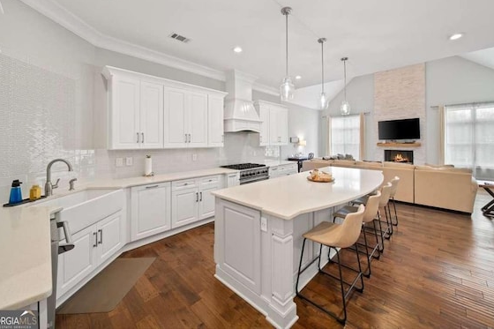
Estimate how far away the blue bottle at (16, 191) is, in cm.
174.6
